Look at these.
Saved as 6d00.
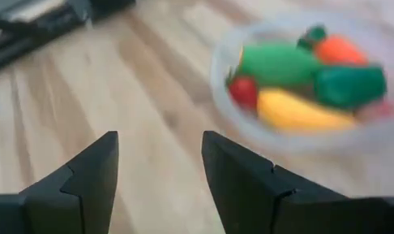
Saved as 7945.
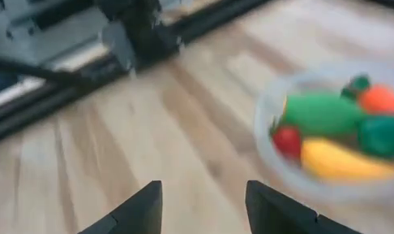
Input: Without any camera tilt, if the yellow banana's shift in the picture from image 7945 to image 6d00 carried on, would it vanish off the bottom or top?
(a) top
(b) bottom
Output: (a) top
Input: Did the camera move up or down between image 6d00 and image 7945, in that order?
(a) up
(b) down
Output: (a) up
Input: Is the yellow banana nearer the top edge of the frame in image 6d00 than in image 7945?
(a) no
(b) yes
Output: (b) yes
